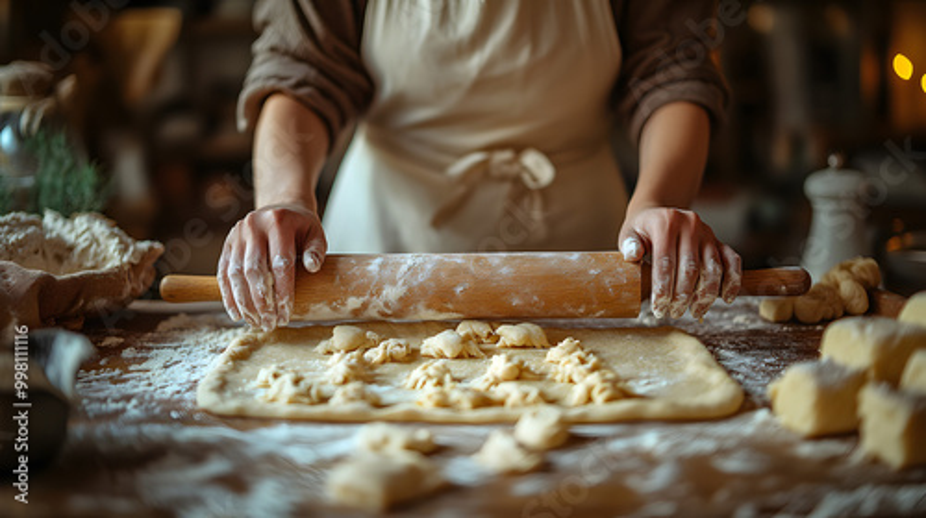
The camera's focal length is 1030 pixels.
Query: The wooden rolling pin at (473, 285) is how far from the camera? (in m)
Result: It's about 0.779 metres away.
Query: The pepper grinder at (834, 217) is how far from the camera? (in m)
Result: It's about 0.902 metres away.
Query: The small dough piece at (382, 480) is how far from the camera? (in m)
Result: It's about 0.546 metres away.
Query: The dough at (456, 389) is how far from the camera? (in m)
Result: It's about 0.682 metres away.
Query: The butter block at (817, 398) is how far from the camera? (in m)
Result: It's about 0.609 metres away.
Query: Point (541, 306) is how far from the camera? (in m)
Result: It's about 0.778 metres away.
